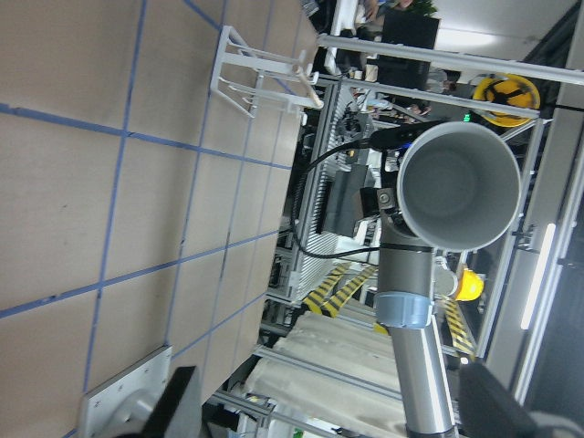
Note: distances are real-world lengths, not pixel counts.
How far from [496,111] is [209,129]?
56.58 inches

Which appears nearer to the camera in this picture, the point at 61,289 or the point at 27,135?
the point at 27,135

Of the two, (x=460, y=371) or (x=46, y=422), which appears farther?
(x=46, y=422)

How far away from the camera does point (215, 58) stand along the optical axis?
832 millimetres

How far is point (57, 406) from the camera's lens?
63.2 centimetres

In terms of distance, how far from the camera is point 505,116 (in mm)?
1900

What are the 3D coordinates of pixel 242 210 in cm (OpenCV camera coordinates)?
(-14.4, -2.9, 116.4)

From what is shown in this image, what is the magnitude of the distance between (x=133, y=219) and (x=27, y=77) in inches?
11.44

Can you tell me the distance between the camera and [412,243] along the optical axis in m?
0.493

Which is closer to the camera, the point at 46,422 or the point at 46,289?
the point at 46,289

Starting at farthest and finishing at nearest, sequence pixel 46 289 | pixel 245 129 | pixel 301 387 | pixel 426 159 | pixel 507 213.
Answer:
pixel 301 387 → pixel 245 129 → pixel 46 289 → pixel 426 159 → pixel 507 213

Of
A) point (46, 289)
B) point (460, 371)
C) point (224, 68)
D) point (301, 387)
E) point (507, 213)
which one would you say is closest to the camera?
point (460, 371)

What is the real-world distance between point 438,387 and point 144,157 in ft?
1.809

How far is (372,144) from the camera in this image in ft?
1.610

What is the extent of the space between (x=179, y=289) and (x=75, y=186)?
0.409 m

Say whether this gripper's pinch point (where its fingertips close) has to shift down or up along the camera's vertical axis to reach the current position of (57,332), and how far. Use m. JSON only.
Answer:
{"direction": "down", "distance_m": 0.100}

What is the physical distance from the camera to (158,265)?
81.1 centimetres

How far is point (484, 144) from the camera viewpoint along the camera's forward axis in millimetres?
392

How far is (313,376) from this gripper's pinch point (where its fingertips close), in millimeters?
2066

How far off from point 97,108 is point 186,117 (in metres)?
0.229

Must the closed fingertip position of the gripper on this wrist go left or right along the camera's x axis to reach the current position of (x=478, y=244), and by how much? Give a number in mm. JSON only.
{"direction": "right", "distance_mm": 153}

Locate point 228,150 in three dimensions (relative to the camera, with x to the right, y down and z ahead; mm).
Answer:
(-154, -165, 987)

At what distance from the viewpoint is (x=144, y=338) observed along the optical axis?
2.711 ft

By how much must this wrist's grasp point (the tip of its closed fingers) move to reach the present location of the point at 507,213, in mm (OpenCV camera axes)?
(181, -64, 223)

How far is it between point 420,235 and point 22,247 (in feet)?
1.490

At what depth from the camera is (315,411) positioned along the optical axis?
2039 mm

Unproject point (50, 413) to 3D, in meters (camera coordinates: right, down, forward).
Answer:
(-0.359, 0.285, 0.620)
